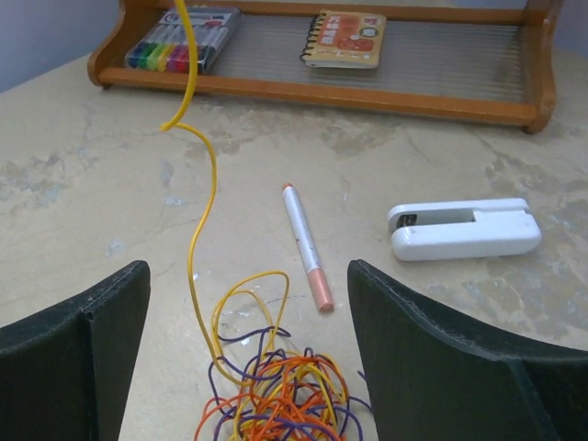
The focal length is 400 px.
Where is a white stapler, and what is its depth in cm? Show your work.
Position in the image: (459, 229)
Edges: (391, 233), (536, 225)
Apparent size = √((536 - 391)² + (233 - 225)²) = 145 px
Real size ≈ 10.3 cm
Depth = focal length · real size / apparent size = 400 · 10.3 / 145 = 28.4 cm
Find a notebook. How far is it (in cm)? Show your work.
Position in the image: (345, 32)
Edges: (307, 37), (382, 43)
Apparent size = √((382 - 307)² + (43 - 37)²) = 75 px
Real size ≈ 8.3 cm
Depth = focal length · real size / apparent size = 400 · 8.3 / 75 = 44.3 cm
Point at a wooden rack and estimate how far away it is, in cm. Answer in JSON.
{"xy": [467, 71], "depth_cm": 43.5}
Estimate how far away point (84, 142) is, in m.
0.451
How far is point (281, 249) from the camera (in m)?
0.338
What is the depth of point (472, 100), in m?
0.376
